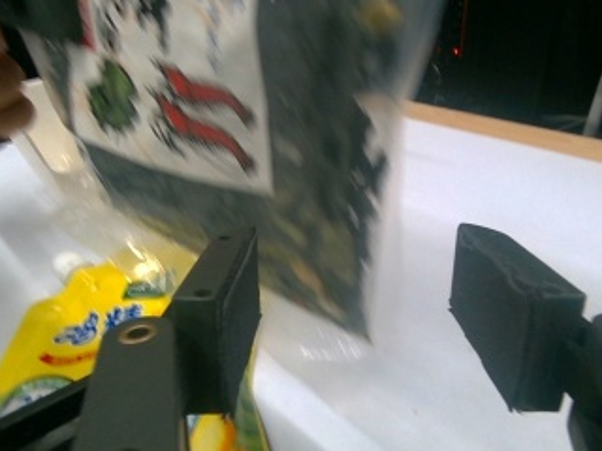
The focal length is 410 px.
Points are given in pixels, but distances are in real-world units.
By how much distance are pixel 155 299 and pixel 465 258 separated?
0.660 ft

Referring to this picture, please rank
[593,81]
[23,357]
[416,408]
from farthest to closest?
[593,81], [23,357], [416,408]

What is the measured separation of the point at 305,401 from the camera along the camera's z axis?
201mm

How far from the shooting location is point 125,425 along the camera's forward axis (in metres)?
0.05

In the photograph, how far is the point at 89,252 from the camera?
318mm

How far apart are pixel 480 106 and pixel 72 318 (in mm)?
1795

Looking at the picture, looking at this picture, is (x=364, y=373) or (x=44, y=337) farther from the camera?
(x=44, y=337)

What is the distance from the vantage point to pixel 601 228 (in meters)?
0.28

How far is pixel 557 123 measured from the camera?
1.55m

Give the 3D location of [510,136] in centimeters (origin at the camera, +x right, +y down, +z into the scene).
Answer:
(22.9, -9.7, 43.3)

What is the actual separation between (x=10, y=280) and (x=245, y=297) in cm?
29.2

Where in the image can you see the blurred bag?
(234, 121)

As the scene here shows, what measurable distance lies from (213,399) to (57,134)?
325 millimetres

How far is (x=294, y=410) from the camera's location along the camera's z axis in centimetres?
19.7

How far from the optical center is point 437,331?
0.22 m

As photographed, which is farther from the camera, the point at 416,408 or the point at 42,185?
the point at 42,185

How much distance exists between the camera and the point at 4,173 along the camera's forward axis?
44.1 centimetres

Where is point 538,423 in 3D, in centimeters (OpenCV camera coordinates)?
(10.7, 8.9, 17.8)
